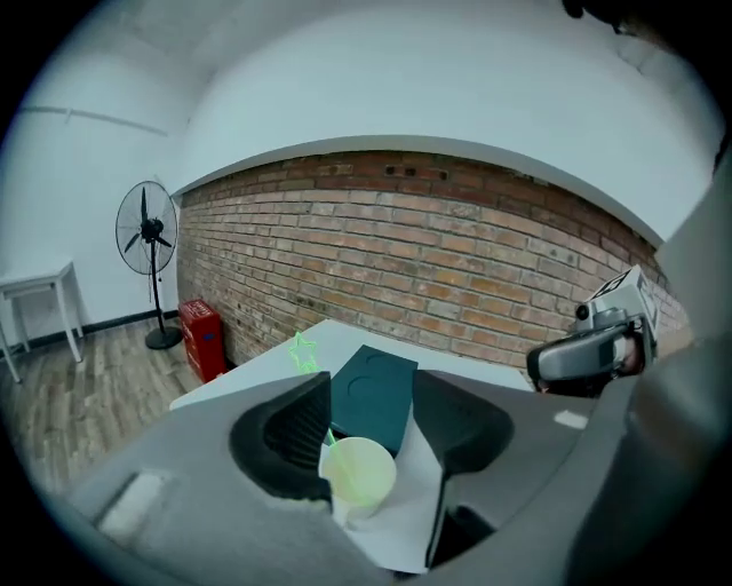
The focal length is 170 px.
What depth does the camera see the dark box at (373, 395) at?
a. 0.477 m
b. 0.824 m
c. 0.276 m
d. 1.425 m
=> c. 0.276 m
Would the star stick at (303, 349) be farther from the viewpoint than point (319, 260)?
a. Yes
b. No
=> b. No
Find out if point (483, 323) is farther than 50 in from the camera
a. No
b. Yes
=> a. No
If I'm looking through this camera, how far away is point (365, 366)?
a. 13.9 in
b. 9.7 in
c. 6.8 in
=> a. 13.9 in
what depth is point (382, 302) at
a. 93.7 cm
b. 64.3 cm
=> b. 64.3 cm
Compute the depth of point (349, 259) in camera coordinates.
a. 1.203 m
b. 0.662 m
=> b. 0.662 m
